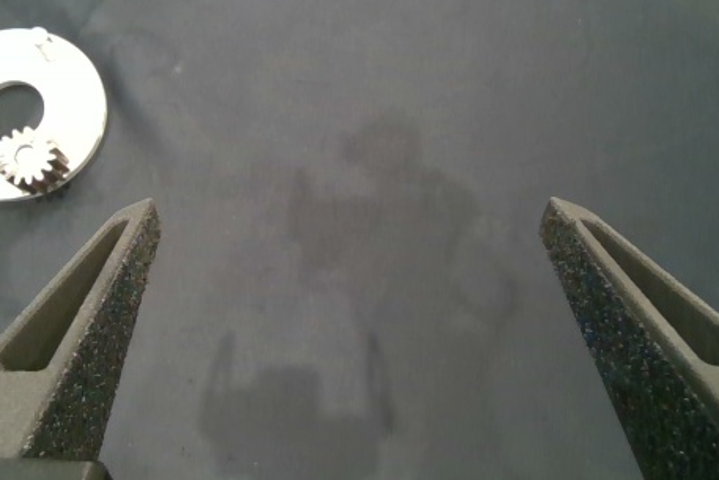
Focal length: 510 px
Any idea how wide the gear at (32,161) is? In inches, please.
around 1.8 inches
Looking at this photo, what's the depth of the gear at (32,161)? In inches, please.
around 14.0 inches
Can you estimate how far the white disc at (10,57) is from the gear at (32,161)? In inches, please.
around 3.7 inches
